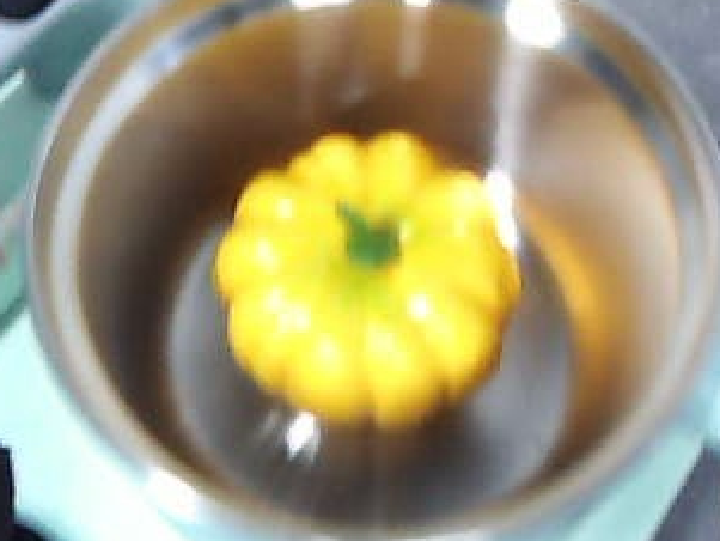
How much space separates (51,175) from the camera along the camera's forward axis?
239mm

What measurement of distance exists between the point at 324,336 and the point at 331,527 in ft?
0.200

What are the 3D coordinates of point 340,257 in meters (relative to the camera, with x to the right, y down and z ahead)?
(-0.005, -0.003, 0.269)

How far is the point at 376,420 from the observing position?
0.264 metres

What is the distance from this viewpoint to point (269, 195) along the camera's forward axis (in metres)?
0.278

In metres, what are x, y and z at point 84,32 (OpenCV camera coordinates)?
(-0.075, -0.065, 0.291)

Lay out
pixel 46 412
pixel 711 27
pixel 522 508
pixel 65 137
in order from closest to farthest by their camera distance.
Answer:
pixel 522 508 < pixel 65 137 < pixel 46 412 < pixel 711 27

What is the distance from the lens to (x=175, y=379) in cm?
27.3

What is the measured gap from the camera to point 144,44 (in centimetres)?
25.7

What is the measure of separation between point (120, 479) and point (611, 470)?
145mm

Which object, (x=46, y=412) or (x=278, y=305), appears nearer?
(x=278, y=305)

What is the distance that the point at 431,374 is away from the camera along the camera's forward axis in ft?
0.861

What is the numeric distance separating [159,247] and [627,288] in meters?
0.118

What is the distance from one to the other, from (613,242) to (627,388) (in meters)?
0.039

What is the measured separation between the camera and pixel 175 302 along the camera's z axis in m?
0.282

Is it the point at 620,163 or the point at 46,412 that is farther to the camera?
the point at 46,412

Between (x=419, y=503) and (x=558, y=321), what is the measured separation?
0.060 m

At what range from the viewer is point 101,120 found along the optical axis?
9.92 inches

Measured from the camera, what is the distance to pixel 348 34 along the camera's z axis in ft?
0.919

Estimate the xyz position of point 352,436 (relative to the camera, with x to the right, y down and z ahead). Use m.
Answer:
(-0.002, 0.042, 0.275)

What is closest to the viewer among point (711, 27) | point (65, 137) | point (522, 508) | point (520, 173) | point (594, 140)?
point (522, 508)

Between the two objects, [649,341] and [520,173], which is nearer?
[649,341]
